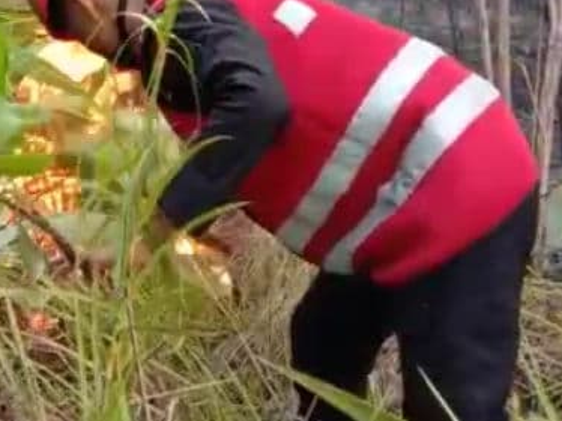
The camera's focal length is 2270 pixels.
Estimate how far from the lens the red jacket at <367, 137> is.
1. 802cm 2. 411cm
2. 411cm
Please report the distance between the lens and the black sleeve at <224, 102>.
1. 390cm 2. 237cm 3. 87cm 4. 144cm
1. 390cm
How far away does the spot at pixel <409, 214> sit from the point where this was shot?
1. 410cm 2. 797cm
1. 410cm
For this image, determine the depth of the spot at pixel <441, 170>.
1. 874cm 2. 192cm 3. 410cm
3. 410cm
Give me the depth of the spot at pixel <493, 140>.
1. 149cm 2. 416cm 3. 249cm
2. 416cm
